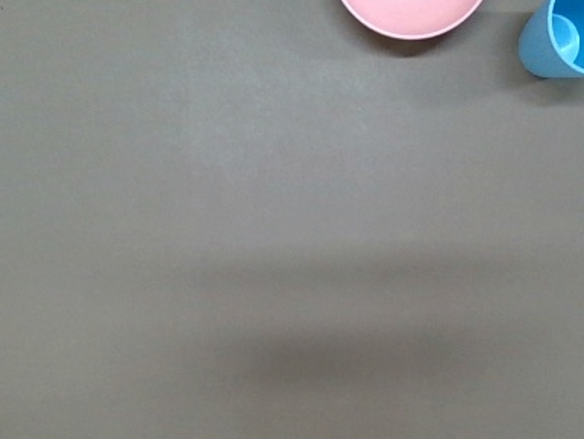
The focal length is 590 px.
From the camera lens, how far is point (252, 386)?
56.5 cm

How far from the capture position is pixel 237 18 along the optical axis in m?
0.534

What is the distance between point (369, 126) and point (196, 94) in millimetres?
160

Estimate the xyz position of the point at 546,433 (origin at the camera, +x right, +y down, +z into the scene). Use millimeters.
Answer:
(251, 210, 557)

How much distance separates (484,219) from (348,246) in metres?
0.129

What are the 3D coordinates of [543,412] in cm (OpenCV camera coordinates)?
(24.6, 18.8, 55.5)

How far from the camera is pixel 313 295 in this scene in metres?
0.554

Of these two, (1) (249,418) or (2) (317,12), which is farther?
(1) (249,418)

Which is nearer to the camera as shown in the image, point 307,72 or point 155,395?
point 307,72

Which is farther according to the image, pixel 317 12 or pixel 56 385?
pixel 56 385

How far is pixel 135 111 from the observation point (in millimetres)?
546

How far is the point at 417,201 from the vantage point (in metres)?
0.542

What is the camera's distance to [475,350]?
0.552 metres

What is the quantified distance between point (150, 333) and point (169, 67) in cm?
24.9

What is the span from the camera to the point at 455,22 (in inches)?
18.53

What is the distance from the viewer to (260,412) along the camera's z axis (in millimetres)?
568

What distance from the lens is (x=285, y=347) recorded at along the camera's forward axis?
56.0cm

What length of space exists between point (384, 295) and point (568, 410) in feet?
0.706

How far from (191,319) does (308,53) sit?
270 millimetres

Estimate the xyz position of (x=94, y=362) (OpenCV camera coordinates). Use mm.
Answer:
(-192, 139, 571)

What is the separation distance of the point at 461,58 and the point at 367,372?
304 millimetres
